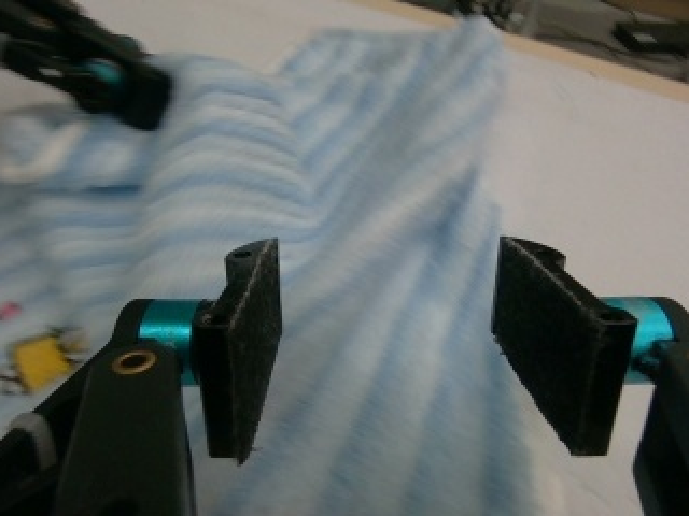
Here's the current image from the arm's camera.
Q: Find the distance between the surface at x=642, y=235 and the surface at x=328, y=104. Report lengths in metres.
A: ~0.170 m
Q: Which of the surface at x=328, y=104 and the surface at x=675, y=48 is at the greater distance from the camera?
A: the surface at x=675, y=48
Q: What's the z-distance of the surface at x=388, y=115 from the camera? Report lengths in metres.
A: ~0.246 m
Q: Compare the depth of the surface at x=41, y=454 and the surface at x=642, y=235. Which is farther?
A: the surface at x=642, y=235
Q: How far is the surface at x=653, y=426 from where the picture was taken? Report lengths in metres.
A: ~0.066 m
